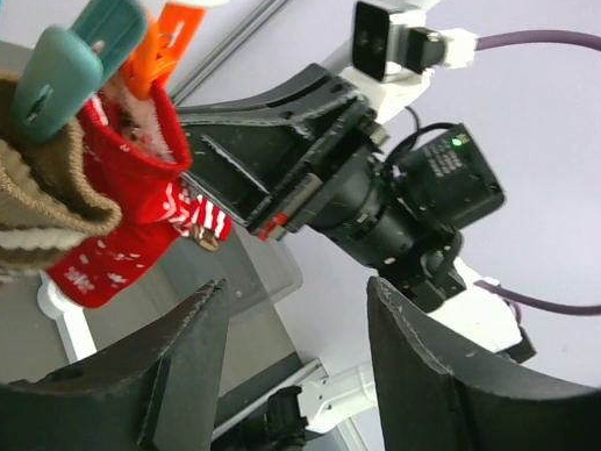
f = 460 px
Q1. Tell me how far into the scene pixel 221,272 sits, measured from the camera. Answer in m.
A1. Somewhere near 0.904m.

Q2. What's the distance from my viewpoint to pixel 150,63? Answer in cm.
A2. Roughly 20.6cm.

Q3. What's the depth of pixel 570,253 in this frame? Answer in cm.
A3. 80.7cm, roughly.

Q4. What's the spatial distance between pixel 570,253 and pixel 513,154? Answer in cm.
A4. I get 20.4cm.

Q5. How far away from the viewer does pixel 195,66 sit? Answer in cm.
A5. Close to 106.0cm.

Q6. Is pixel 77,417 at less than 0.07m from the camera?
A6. yes

